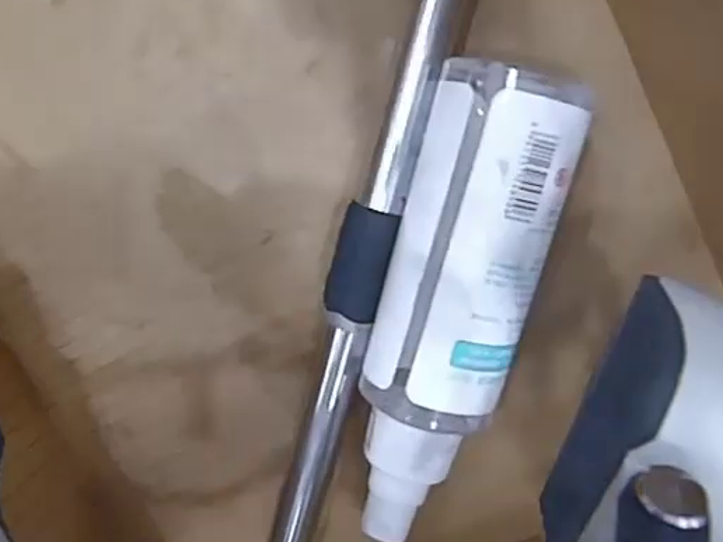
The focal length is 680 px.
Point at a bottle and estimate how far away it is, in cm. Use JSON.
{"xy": [509, 129], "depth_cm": 16.1}
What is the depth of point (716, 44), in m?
0.14
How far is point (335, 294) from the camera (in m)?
0.20
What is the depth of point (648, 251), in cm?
20.1
